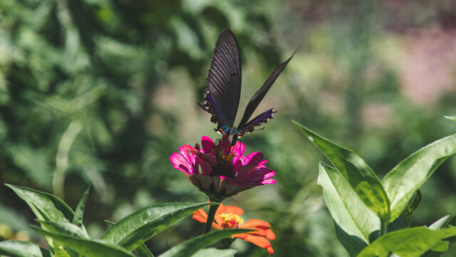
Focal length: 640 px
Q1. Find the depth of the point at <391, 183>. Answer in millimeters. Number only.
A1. 309

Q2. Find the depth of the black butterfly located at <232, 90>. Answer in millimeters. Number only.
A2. 415

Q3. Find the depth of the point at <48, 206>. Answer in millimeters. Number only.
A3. 294

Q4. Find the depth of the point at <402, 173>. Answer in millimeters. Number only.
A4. 308

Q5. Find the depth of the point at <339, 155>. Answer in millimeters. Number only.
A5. 292

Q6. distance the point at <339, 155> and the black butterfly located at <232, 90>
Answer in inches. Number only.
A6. 5.4

